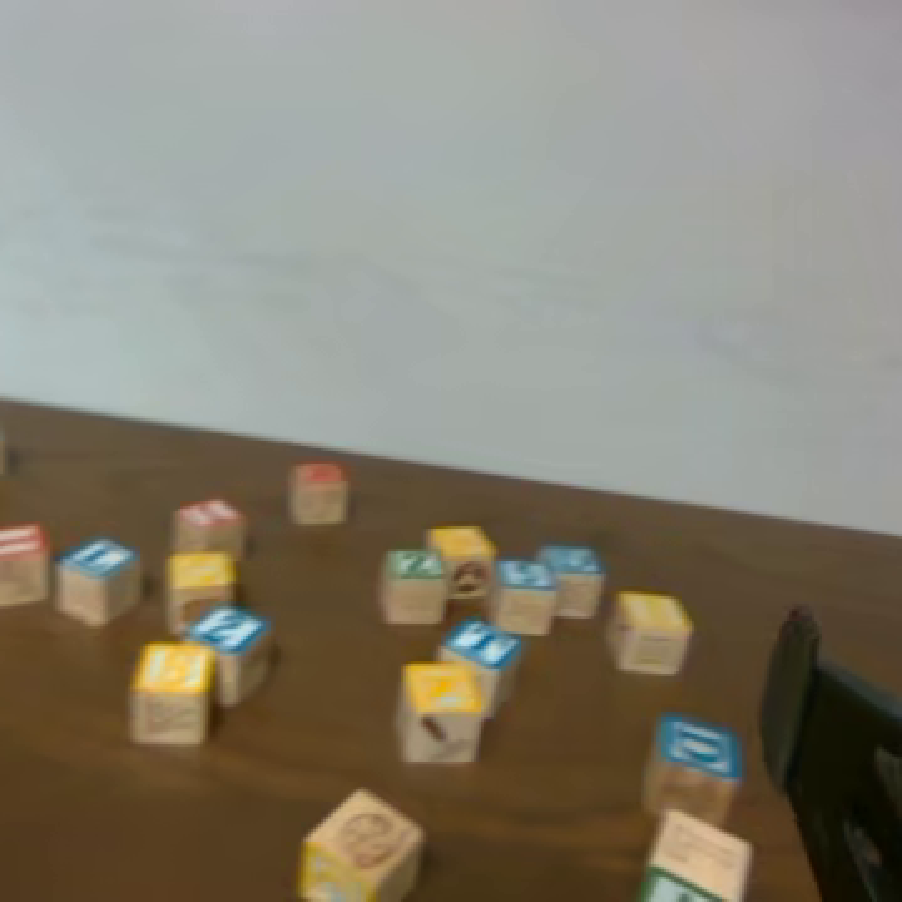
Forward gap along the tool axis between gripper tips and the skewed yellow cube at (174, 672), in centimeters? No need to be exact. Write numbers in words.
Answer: twenty centimetres
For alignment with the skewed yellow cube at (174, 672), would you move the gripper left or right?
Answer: left
